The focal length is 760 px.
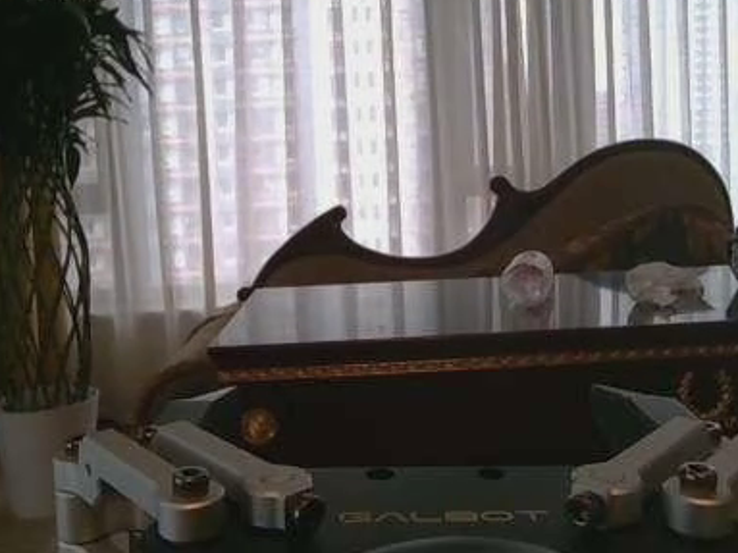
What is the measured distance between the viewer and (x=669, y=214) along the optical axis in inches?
90.07

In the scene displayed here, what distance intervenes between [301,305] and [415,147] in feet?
6.768

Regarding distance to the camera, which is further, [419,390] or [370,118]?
[370,118]

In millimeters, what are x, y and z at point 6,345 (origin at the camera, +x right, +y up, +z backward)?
(-1137, -216, -2405)

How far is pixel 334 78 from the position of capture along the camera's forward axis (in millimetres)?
3014

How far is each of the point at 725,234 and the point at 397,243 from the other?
127.6 centimetres

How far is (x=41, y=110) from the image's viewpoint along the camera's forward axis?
88.75 inches

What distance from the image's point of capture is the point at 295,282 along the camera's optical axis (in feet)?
8.145

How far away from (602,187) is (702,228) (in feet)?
1.183

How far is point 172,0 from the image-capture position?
116.04 inches

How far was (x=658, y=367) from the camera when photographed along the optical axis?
91.0 cm

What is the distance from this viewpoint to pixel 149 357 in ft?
10.292

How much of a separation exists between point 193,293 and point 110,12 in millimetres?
1195

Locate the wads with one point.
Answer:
[528, 278]

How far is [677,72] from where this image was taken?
3.101 metres

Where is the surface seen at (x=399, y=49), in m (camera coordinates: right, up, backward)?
(0.124, 0.919, -3.012)

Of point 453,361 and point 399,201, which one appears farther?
point 399,201

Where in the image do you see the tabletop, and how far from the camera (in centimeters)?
[395,311], 105.7 centimeters
